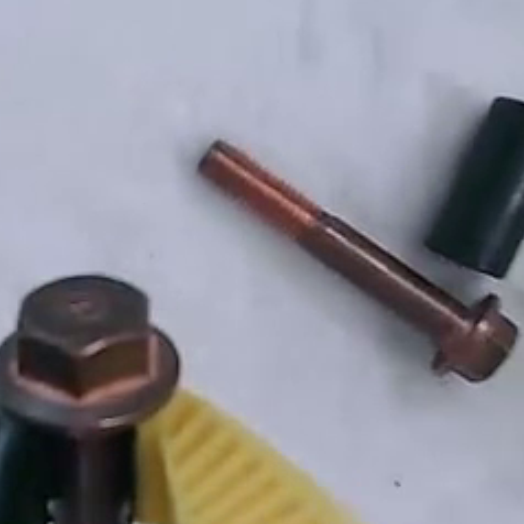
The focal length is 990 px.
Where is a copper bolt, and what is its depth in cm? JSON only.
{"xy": [476, 337], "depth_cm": 20.0}
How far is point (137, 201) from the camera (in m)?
0.220
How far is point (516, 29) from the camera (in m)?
0.208
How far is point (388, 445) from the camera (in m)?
0.218
